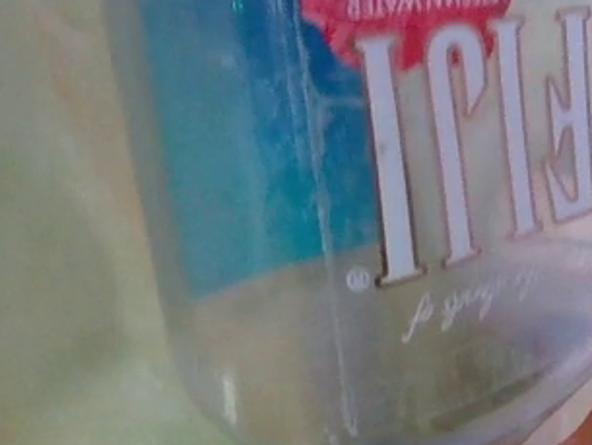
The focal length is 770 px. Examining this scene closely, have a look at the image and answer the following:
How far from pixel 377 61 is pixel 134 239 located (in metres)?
0.059

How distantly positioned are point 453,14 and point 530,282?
32 mm

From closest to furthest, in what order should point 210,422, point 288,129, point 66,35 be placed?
point 288,129
point 66,35
point 210,422

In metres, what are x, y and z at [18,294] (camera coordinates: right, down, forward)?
(-0.036, 0.009, 0.108)

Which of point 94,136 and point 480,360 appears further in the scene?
point 94,136

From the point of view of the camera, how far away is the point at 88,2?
0.106m

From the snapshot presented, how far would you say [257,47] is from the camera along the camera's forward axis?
0.225ft

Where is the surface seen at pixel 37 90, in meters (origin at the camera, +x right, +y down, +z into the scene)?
(-0.033, -0.017, 0.104)

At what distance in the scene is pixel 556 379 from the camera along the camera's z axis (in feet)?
0.313

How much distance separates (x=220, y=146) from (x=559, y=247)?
0.133 ft

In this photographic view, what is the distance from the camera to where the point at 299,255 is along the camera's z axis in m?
0.075

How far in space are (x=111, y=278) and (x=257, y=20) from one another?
5.8cm

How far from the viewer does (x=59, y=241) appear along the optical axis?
110 mm

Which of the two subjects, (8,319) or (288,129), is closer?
(288,129)

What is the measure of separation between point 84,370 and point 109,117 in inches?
1.42

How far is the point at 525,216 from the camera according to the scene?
81 mm

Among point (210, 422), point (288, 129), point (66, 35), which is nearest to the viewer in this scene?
point (288, 129)

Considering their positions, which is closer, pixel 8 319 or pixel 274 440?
pixel 274 440

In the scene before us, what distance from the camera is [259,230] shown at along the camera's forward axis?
0.076 metres

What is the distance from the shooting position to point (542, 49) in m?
0.078

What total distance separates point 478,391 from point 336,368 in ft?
0.060

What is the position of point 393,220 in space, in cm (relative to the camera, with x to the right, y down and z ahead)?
(0.9, 0.0, 7.4)

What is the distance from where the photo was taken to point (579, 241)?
88 mm
